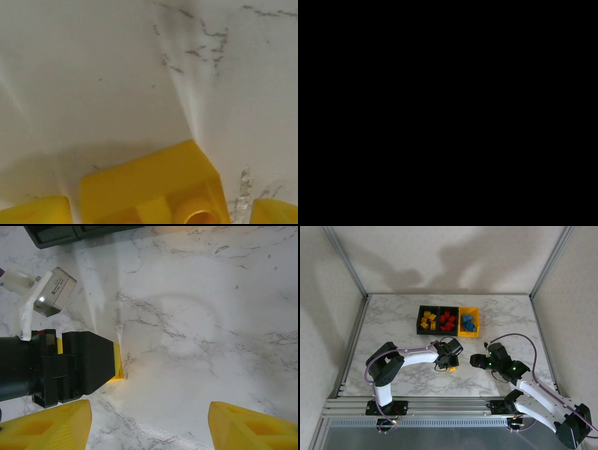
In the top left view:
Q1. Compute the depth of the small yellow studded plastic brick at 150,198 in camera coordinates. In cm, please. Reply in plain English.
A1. From the lens, the small yellow studded plastic brick at 150,198 is about 7.7 cm away.

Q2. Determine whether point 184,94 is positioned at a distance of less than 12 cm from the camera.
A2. Yes.

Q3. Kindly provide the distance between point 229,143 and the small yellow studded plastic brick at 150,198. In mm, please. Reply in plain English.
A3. The estimated distance from the small yellow studded plastic brick at 150,198 to point 229,143 is 32 mm.

